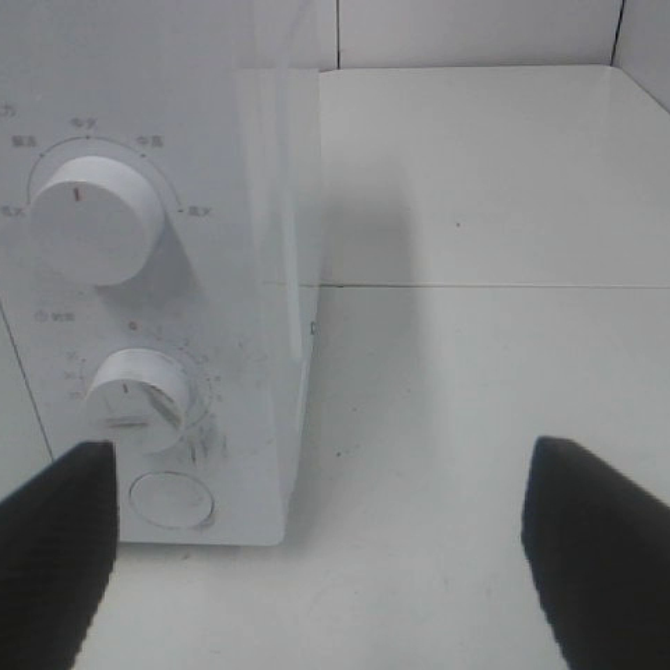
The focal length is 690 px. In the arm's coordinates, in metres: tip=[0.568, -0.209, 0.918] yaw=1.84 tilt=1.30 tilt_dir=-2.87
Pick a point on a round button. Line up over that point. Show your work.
Round button: pixel (168, 499)
Where the gripper would land: below the image
Gap right in the image ≈ -0.063 m
Gap up in the image ≈ 0.114 m
Image right, in the arm's axes = (cos(yaw), sin(yaw)) = (cos(1.84), sin(1.84)) = (-0.266, 0.964)
Image up, in the arm's axes = (-sin(yaw), cos(yaw)) = (-0.964, -0.266)
Move = gap right * image right + gap up * image up = -0.063 * (-0.266, 0.964) + 0.114 * (-0.964, -0.266) = (-0.093, -0.091) m
New position = tip + move = (0.568, -0.209) + (-0.093, -0.091) = (0.475, -0.300) m
Length of the move = sqrt((-0.093)^2 + (-0.091)^2) = 0.130 m
Lined up before the move (within 0.02 m)? 0.130 >= 0.02, so no
